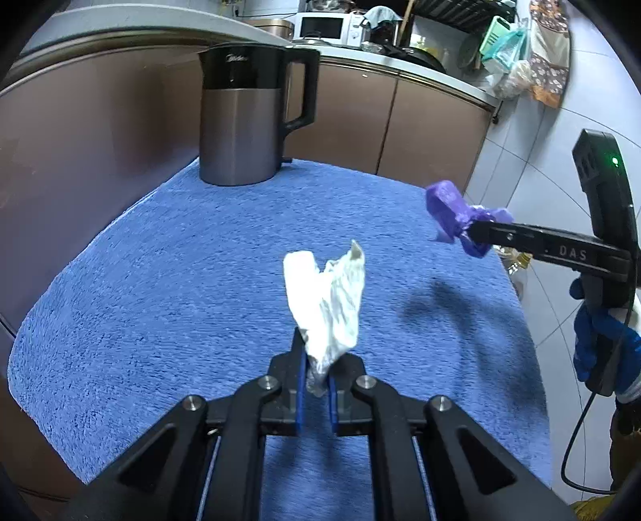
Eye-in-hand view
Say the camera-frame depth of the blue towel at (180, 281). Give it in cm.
Somewhere near 21.7 centimetres.
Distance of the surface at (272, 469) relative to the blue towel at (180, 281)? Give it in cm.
Around 18.7 centimetres, point to point.
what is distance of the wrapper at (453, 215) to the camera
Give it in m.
About 0.165 metres from the camera.
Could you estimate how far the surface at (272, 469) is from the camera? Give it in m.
The depth is 0.116 metres.
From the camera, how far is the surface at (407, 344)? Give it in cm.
Looks like 19.8 centimetres.
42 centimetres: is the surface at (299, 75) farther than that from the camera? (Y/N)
Y
